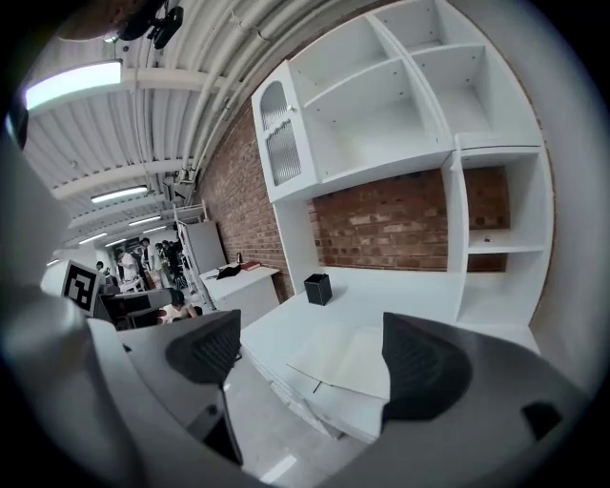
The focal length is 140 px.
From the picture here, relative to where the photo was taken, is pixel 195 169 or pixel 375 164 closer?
pixel 375 164

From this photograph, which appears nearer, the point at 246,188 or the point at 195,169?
the point at 246,188

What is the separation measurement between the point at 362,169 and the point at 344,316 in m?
0.53

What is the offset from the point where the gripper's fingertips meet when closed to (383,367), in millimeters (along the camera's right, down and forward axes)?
(199, 258, 165)

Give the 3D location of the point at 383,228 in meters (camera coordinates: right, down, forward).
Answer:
(0.382, -0.082, 0.673)

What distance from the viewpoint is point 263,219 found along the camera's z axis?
135.2 cm

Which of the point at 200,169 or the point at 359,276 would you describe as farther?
the point at 200,169

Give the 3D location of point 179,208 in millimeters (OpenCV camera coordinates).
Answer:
(-2517, -715, 2239)

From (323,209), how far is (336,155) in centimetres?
34.2

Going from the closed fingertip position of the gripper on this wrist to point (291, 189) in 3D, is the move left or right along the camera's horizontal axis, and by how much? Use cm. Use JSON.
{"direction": "left", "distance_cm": 6.0}

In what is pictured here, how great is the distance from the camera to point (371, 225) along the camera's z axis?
71.2cm

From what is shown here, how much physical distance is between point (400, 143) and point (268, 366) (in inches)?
37.20

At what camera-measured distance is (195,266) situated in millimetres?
2050

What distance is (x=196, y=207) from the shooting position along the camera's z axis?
253.4 cm

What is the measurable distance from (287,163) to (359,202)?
0.41m

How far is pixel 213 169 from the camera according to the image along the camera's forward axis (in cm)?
199.9

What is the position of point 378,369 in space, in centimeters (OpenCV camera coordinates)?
(17.8, 31.3, 27.1)

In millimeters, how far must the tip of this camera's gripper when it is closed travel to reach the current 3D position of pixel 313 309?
566

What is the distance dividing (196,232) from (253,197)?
1509mm

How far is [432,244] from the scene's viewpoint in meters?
0.54

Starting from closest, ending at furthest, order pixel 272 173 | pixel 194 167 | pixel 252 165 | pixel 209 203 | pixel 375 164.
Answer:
pixel 375 164
pixel 272 173
pixel 252 165
pixel 194 167
pixel 209 203

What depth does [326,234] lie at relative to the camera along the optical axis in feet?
3.02

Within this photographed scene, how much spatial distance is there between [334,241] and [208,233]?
7.619ft

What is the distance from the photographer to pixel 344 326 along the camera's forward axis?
473 mm

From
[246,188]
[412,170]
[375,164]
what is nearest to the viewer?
[375,164]

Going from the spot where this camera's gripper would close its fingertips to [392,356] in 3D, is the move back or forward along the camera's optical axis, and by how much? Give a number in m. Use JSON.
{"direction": "back", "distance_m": 0.044}

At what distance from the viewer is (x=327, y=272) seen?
0.88 meters
